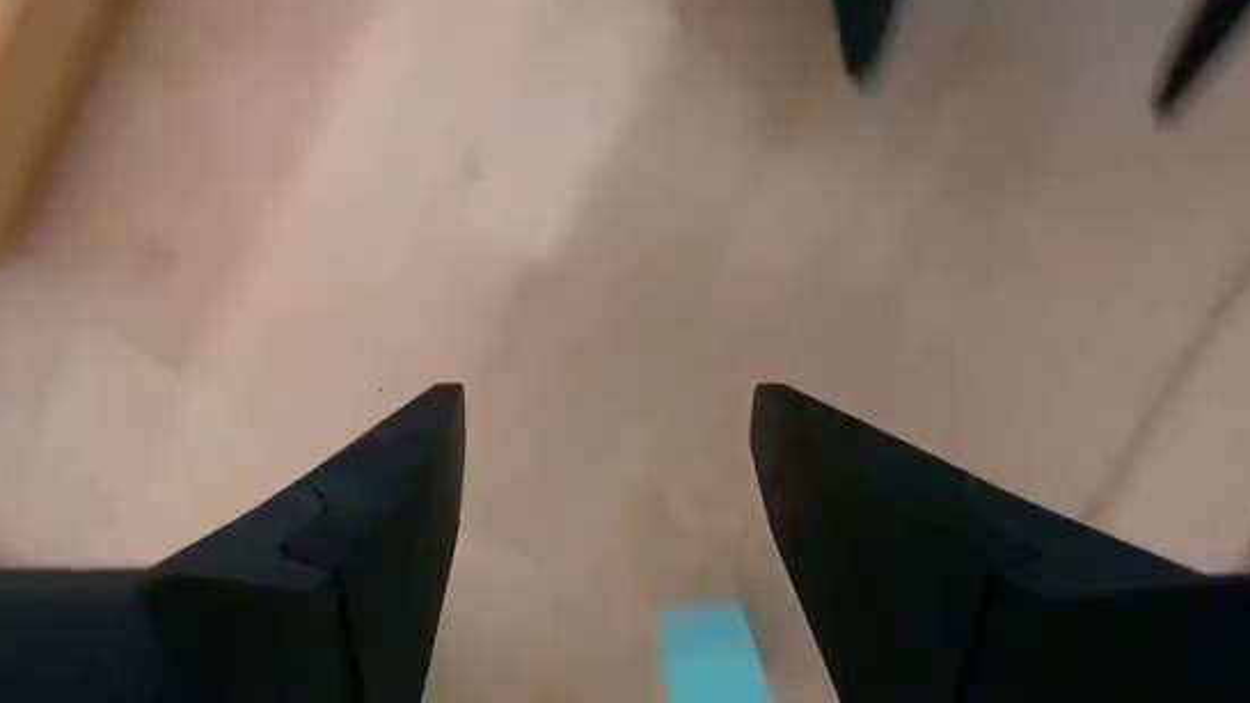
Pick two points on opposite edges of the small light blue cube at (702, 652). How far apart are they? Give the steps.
Actual span ≈ 2.9 cm
Endpoints: (660, 652), (758, 652)
Apparent span = 758 − 660 = 98 px
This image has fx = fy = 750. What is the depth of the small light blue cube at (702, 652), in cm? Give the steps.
Depth = focal length × actual span ÷ apparent span = 750 × 2.9 ÷ 98 = 22.2 cm
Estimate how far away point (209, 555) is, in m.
0.060
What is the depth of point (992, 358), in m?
0.237
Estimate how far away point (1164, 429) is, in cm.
23.3
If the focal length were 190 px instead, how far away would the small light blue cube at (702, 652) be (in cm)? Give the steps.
Depth = focal length × actual span ÷ apparent span = 190 × 2.9 ÷ 98 = 5.6 cm
